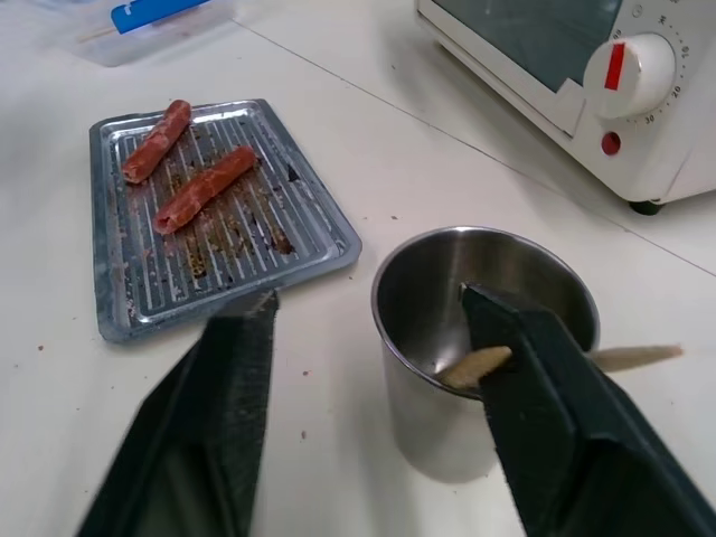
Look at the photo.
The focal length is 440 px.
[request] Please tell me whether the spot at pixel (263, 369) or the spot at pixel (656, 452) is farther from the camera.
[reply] The spot at pixel (263, 369) is further.
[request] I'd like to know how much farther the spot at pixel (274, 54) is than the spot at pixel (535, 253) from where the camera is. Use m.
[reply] 0.315 meters more distance.
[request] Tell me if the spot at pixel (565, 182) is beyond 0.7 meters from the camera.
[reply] No.
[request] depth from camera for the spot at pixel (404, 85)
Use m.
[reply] That's 0.403 meters.
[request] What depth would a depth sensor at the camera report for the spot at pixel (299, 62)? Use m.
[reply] Somewhere near 0.446 meters.
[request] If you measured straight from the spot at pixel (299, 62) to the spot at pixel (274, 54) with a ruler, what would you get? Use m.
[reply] Close to 0.036 meters.
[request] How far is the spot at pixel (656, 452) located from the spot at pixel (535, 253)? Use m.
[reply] About 0.094 meters.
